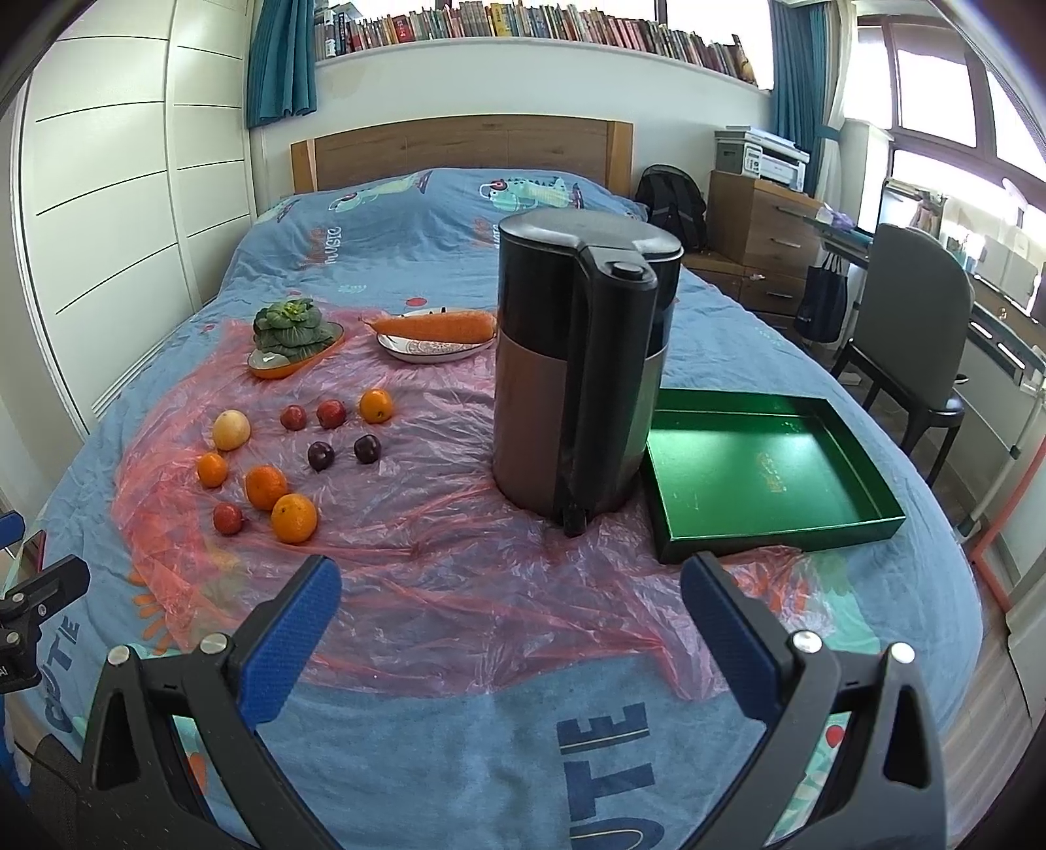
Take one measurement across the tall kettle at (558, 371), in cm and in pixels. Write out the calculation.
Physical size ≈ 12.5 cm
Endpoints: (496, 370), (661, 375)
Apparent size = sqrt((661 - 496)^2 + (375 - 370)^2) = 165 px
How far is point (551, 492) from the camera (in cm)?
33.3
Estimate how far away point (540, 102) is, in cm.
132.3
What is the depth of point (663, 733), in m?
0.195
